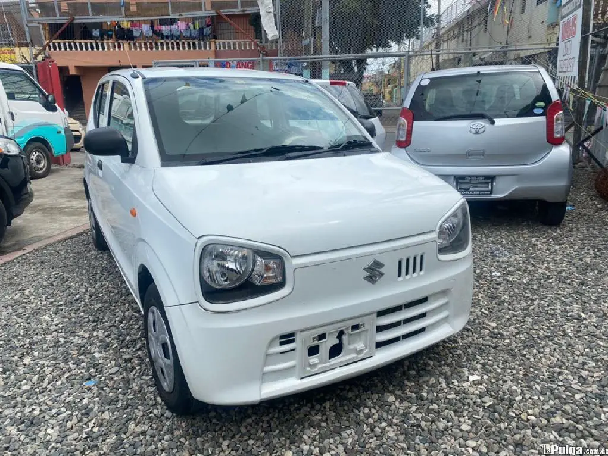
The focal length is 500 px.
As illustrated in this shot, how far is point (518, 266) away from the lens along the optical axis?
4.35m

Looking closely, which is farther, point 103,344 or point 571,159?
point 571,159

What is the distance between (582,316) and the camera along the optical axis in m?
3.43

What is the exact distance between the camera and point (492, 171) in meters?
5.00

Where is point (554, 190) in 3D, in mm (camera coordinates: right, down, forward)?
(2495, -377, 4944)

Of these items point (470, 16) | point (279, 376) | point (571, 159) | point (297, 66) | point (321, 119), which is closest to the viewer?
point (279, 376)

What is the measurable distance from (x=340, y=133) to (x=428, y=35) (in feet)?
30.9

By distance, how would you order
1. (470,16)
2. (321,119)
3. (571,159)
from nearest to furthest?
(321,119)
(571,159)
(470,16)

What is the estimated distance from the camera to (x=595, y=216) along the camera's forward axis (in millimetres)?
5709

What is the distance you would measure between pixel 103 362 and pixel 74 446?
29.6 inches

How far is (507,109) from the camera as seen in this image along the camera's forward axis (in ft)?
16.7

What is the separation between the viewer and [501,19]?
15324 millimetres

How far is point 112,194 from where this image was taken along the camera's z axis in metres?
3.48

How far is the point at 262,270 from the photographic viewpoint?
2.12m

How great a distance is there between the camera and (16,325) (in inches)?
144

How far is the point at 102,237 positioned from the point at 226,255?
3379 mm

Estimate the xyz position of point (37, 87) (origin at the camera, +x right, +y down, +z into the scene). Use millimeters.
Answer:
(-5237, -2765, 9738)

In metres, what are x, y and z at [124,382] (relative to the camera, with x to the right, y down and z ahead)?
(-1.04, 0.90, 2.88)

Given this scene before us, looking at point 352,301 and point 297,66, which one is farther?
point 297,66

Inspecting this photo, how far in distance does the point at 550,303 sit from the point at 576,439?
151 cm

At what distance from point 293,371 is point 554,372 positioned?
62.9 inches

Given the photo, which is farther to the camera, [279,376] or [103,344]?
[103,344]

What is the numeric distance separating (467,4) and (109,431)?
12348 mm
